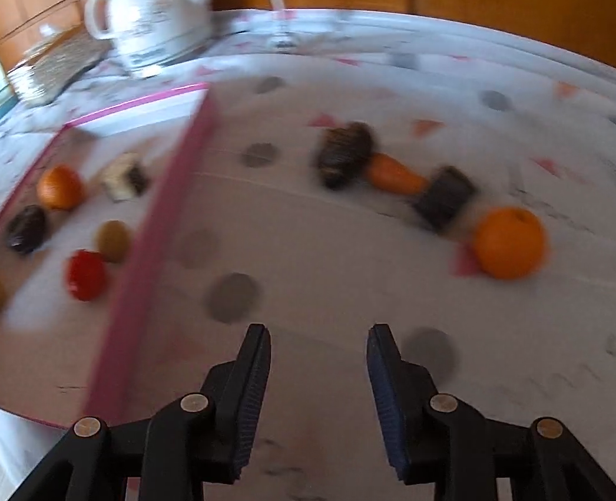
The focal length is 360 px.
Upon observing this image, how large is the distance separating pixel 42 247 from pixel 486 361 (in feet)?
1.027

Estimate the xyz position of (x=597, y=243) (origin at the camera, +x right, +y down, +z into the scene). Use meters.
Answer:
(0.187, -0.003, 0.180)

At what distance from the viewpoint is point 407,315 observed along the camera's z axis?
0.172 meters

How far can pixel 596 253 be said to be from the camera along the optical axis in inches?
6.91

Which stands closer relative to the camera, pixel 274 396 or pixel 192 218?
pixel 274 396

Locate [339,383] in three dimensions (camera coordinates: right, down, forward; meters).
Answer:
(0.014, 0.059, 0.153)

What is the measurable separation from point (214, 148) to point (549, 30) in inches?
16.15

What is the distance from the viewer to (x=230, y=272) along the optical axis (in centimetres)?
19.9

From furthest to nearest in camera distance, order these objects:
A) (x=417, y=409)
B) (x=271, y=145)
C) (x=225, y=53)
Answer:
(x=225, y=53) > (x=271, y=145) > (x=417, y=409)

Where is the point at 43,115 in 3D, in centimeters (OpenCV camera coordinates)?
(-44.4, -21.9, 45.6)

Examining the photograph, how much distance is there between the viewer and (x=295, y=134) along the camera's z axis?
10.77 inches

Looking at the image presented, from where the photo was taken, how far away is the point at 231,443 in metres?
0.069

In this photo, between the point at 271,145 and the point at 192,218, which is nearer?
the point at 192,218

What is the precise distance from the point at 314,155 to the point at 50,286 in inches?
8.40

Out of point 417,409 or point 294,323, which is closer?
point 417,409

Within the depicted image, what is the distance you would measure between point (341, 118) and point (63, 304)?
25.2 cm

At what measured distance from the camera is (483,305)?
0.554 feet

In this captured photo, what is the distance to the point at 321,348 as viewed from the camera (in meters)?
0.166

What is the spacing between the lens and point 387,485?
12.1cm

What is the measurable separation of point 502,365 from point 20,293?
31.4 centimetres

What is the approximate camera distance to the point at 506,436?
0.068m

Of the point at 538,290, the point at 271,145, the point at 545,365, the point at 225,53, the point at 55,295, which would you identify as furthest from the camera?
the point at 225,53

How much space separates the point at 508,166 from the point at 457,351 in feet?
0.501
